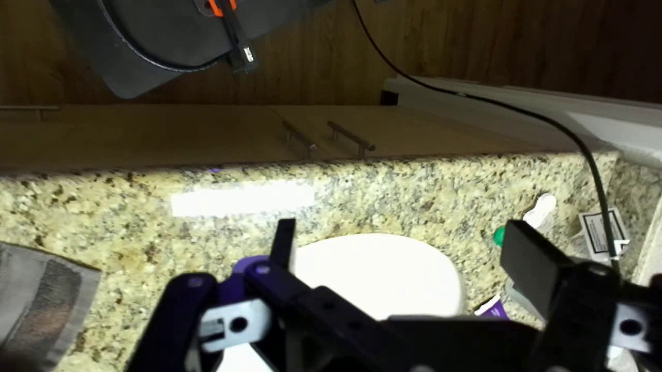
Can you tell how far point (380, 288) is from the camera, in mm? 546 millimetres
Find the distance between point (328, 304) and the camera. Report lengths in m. 0.092 metres
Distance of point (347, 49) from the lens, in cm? 140.5 centimetres
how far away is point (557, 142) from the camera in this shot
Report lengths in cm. 63.6 centimetres
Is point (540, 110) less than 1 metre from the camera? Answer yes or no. yes
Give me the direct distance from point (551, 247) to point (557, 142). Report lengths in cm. 59.6 centimetres
